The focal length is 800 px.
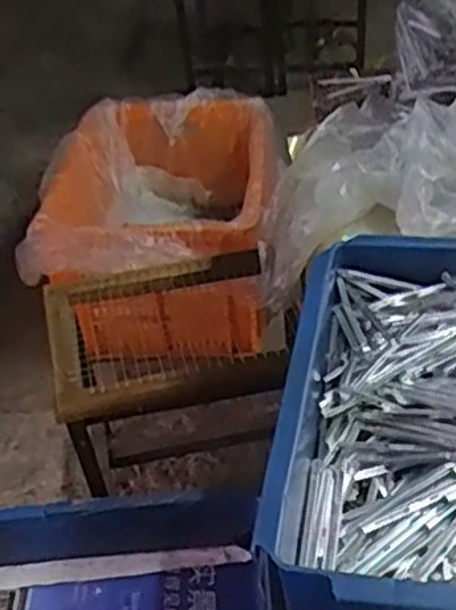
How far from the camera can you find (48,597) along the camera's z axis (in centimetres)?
72.8

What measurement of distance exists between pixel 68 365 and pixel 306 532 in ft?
1.759

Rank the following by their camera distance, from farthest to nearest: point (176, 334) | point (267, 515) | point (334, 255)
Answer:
point (176, 334)
point (334, 255)
point (267, 515)

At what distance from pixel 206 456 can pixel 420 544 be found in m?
0.723

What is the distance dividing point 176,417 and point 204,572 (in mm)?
479

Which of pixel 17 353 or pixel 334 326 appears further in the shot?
pixel 17 353

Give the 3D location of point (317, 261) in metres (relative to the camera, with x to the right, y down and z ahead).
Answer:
(0.059, -0.028, 0.534)

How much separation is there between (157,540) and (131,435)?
0.459m

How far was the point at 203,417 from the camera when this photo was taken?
3.968ft

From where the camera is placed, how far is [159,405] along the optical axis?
895 millimetres

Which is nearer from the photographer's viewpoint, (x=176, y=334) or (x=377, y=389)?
(x=377, y=389)

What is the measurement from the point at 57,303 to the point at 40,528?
32.8 centimetres

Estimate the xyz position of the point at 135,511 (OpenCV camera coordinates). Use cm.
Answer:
(-8.4, 18.8, 72.0)

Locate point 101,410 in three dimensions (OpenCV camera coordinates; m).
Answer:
(-0.139, 0.116, 0.880)

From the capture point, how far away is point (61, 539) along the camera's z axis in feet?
2.389

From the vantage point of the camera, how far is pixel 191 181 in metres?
1.456

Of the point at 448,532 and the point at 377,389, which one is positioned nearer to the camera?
the point at 448,532

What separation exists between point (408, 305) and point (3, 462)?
818mm

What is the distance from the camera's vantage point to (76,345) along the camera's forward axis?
0.930 m

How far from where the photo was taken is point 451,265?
540mm

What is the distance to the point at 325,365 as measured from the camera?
0.500 m

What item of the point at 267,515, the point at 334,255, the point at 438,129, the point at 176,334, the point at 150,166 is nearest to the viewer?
the point at 267,515

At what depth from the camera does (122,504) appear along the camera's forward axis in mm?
717
